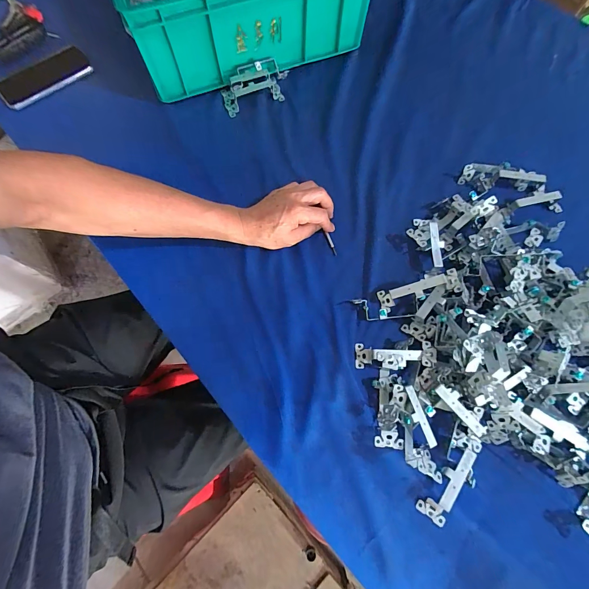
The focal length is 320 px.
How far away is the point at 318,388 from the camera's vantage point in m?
0.410

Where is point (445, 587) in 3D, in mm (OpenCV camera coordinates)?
(165, 320, 348)

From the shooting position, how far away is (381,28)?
0.658 metres

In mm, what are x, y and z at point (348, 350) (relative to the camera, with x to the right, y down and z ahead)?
(73, 76, 431)

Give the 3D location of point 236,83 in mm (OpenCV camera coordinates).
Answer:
(-103, -372, 562)

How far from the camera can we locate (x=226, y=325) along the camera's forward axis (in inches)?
17.32

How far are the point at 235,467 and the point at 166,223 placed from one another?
3.002ft

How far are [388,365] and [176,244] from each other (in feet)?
1.150

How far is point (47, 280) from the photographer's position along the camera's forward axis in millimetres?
1115

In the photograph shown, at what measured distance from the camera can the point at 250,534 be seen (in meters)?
0.868

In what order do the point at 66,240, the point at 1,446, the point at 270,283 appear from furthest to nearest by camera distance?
the point at 66,240 > the point at 270,283 > the point at 1,446

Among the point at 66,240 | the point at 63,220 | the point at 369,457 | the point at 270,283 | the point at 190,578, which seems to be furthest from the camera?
the point at 66,240

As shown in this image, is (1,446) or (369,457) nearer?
(1,446)

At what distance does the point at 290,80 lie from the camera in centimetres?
60.5

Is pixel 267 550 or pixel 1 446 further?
pixel 267 550

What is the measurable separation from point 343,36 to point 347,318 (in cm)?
52.3

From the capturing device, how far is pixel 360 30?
586mm

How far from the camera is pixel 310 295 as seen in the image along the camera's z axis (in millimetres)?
453

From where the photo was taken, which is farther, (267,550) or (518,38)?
(267,550)

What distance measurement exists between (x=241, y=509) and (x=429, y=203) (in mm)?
907

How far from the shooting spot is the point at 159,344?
57.4 centimetres

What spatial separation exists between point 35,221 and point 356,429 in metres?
0.422

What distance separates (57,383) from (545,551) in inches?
25.88
